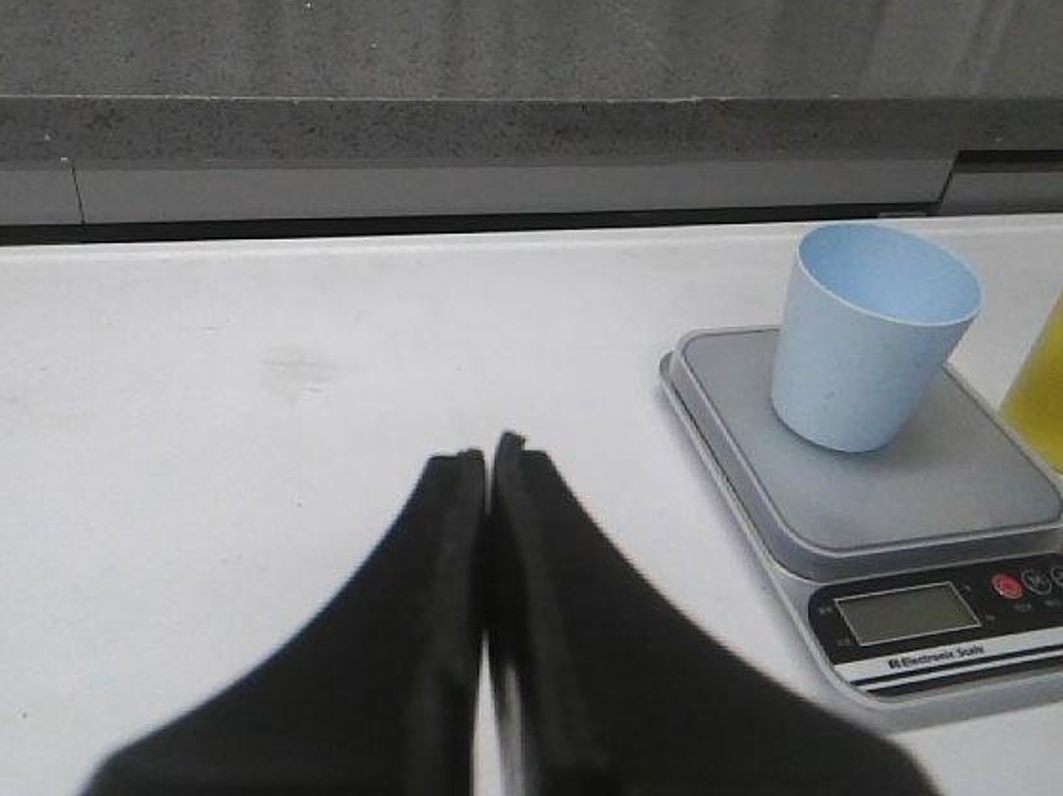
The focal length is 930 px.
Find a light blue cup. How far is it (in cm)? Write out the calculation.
Location: (892, 287)
Opposite edges: (808, 439), (911, 233)
Size in the image = sqrt((911 - 808)^2 + (439 - 233)^2) = 230 px
Real size: about 10.0 cm
Depth = focal length * real size / size in the image = 930 * 10.0 / 230 = 40.4 cm
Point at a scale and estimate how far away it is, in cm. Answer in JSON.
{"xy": [927, 563], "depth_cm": 38.5}
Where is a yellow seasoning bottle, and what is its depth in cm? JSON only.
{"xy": [1048, 401], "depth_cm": 46.1}
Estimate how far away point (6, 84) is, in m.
0.518
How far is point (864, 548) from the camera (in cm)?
37.3
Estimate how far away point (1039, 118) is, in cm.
63.9
